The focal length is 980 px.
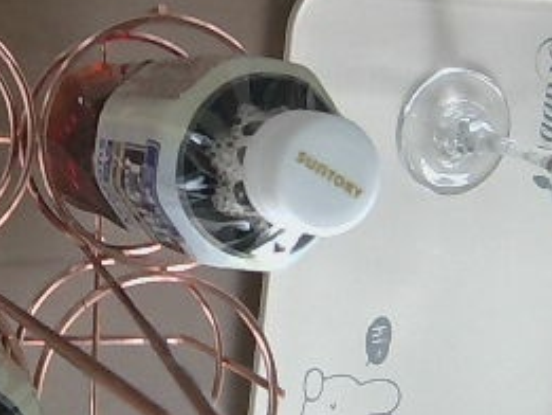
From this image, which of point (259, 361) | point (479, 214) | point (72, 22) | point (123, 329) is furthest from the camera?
point (479, 214)

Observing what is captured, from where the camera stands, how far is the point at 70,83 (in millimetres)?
389

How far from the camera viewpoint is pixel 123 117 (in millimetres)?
321

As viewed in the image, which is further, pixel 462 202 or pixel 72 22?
pixel 462 202

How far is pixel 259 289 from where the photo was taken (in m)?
0.53

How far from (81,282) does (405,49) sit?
208 mm

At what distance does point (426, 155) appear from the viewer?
0.55 meters

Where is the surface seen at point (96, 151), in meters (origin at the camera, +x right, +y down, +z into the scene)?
(-0.064, -0.020, 0.345)

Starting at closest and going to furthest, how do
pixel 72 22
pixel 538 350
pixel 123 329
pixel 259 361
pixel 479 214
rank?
1. pixel 72 22
2. pixel 123 329
3. pixel 259 361
4. pixel 479 214
5. pixel 538 350

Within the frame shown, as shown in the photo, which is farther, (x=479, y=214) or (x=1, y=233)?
(x=479, y=214)

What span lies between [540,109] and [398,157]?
92mm

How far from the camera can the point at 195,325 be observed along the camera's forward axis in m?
0.52

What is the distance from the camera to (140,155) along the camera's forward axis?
0.30 metres

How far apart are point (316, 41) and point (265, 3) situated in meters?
0.03

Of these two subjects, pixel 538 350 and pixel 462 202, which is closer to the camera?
pixel 462 202

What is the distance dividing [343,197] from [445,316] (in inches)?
12.83

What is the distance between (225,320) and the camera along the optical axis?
0.53 meters

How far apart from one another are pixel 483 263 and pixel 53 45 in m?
0.28

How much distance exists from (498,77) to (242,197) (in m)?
0.32

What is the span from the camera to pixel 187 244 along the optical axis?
302 millimetres

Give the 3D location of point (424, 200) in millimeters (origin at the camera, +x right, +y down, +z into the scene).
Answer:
(80, -5, 559)

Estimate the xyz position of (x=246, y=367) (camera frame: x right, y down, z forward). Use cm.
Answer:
(-1.6, 8.5, 53.4)

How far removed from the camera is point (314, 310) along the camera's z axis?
0.55 m
